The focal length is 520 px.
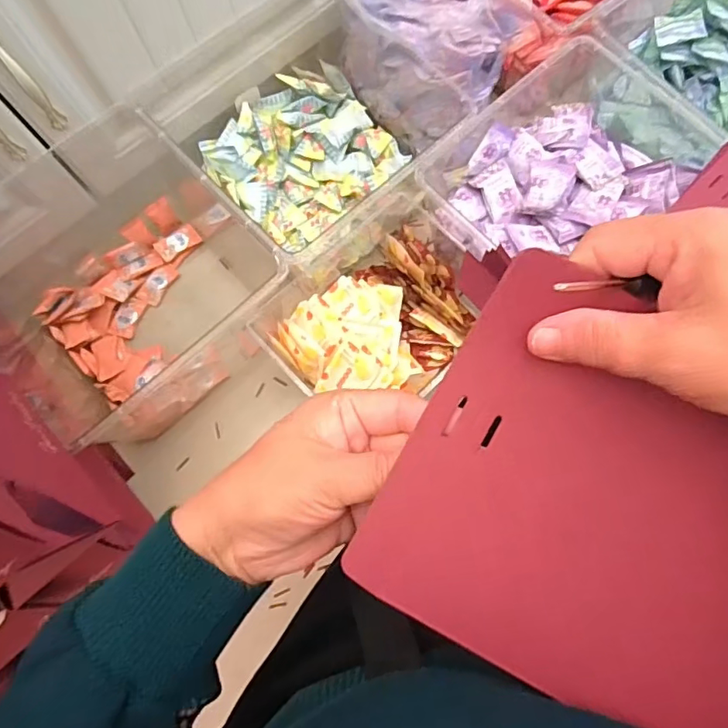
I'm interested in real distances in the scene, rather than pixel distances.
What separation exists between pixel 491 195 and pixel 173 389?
0.484m

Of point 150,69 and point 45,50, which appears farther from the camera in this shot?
point 150,69

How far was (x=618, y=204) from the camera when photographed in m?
0.614

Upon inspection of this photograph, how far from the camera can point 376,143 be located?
749 millimetres

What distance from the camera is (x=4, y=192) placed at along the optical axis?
1.989 feet

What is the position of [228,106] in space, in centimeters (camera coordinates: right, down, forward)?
(-18.5, -35.2, 72.3)

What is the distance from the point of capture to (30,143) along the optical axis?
1.898 ft

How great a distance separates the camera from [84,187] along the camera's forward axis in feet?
2.225

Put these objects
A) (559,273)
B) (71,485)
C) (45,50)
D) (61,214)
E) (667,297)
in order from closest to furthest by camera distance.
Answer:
(667,297), (559,273), (71,485), (45,50), (61,214)

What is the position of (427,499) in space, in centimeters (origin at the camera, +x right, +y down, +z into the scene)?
(2.9, 6.0, 23.4)

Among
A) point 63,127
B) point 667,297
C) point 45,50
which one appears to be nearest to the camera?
point 667,297

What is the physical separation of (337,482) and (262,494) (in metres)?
0.033

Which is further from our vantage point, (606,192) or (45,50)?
(606,192)

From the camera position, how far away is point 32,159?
1.950 ft

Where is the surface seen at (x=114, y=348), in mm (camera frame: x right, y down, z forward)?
(-337, -22, 727)

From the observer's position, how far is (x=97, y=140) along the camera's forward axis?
0.630 m

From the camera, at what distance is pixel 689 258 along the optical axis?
181 mm

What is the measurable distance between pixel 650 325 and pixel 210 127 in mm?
694

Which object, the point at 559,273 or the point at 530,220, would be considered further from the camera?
the point at 530,220

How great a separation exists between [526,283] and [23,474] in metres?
0.380

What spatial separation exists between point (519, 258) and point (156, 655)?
9.37 inches

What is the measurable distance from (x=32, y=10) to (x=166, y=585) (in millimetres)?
532

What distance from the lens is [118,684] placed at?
23.5cm
